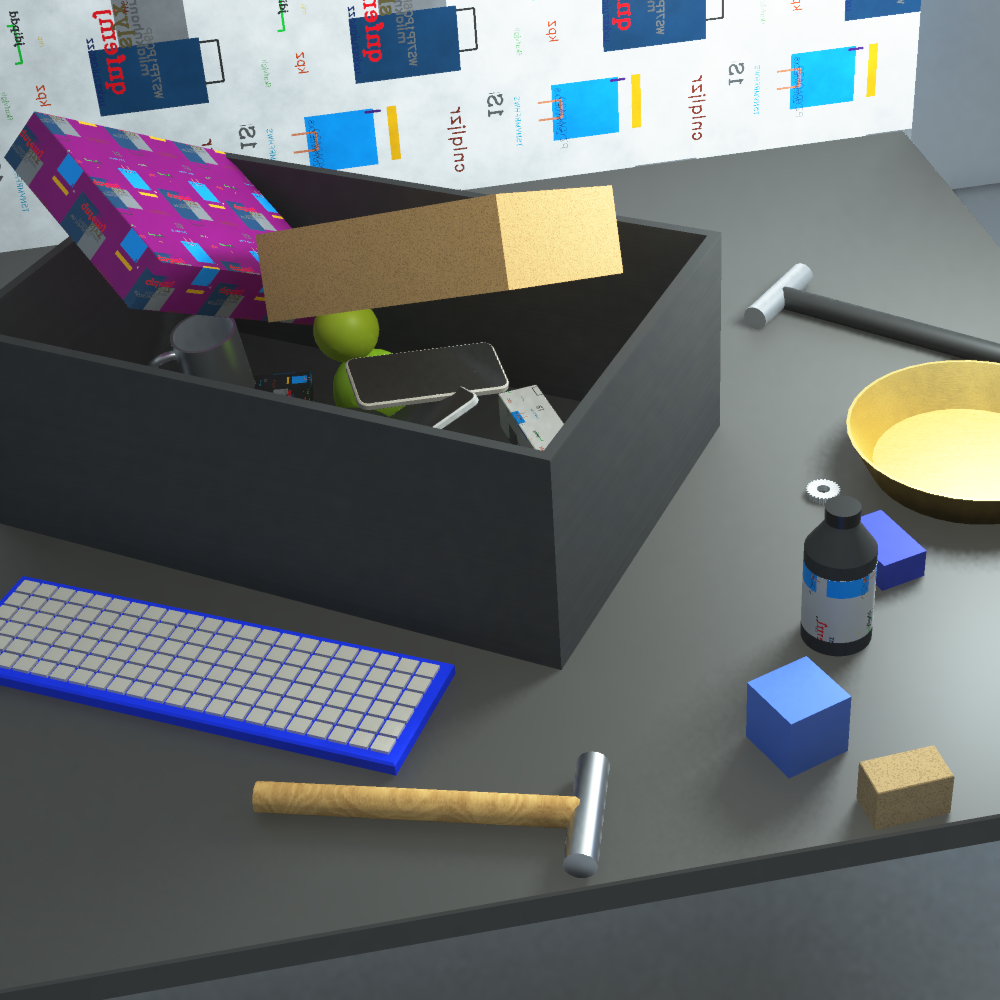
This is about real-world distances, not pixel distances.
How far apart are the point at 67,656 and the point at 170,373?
26.4cm

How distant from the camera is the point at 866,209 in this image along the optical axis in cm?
227.3

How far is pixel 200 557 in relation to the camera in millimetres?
1756

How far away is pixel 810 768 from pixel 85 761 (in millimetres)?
595

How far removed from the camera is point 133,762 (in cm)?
157.2

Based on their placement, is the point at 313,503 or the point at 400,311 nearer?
the point at 313,503

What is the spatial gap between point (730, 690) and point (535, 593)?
18.4 cm

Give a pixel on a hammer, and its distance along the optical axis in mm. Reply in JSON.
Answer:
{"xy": [463, 807], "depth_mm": 1477}

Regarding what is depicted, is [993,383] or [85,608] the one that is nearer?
[85,608]

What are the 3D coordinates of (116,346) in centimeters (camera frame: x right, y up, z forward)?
(-39.5, 15.8, 195.8)

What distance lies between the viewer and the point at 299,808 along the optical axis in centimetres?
149.6

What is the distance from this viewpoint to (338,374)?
191.4 cm

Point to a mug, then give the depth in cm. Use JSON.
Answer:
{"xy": [209, 350], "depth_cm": 189.6}

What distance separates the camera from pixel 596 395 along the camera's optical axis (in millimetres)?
1576

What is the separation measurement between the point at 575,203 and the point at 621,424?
21.1 centimetres

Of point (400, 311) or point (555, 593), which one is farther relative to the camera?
point (400, 311)

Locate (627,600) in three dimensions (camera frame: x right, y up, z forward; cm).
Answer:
(11.4, -9.0, 170.4)

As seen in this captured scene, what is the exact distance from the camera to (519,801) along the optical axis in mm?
1473

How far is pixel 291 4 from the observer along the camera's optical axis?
2.203m
